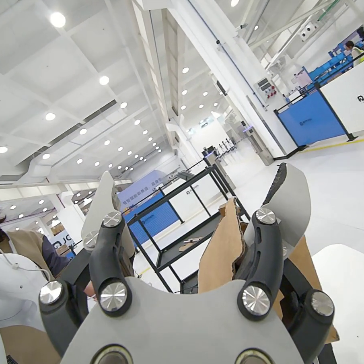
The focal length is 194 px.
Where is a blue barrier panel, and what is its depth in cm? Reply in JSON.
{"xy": [310, 120], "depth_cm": 354.7}
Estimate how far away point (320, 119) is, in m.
3.37
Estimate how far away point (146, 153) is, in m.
6.57
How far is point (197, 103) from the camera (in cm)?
626.5
